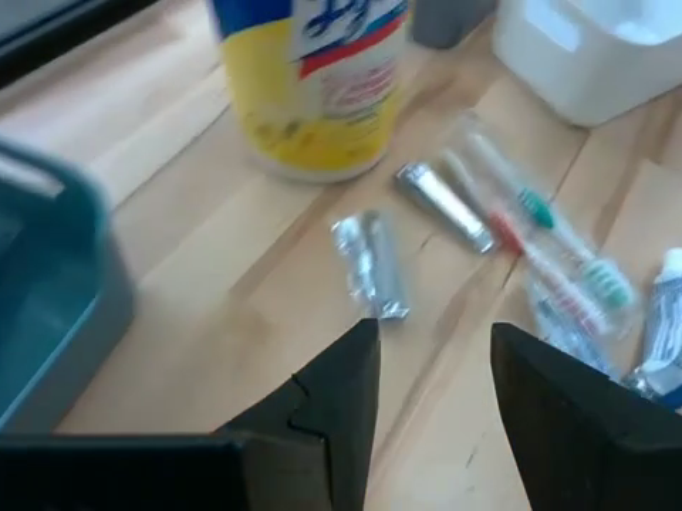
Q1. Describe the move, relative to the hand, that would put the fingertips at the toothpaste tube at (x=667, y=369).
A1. 14 cm right, 9 cm down, 12 cm forward

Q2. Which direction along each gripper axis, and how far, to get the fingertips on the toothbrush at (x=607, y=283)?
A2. 12 cm right, 5 cm down, 16 cm forward

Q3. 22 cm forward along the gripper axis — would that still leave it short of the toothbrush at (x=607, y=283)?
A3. Nope

